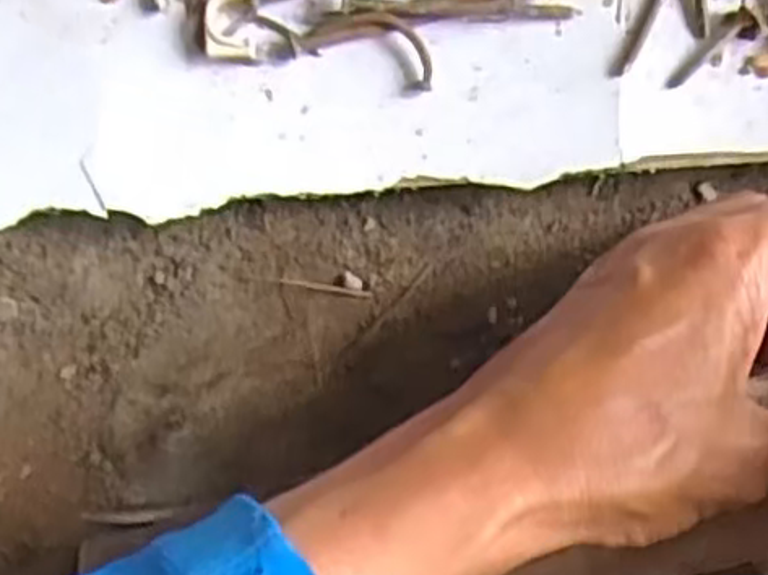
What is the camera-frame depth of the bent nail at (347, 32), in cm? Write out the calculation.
Edge pixels: (297, 39), (432, 87)
Physical size across the view ~ 4.4 cm
Size in pixels = sqrt((432 - 297)**2 + (87 - 39)**2) = 143 px
Focal length ~ 1080 px
Depth = focal length * physical size / size in pixels = 1080 * 4.4 / 143 = 33.2 cm
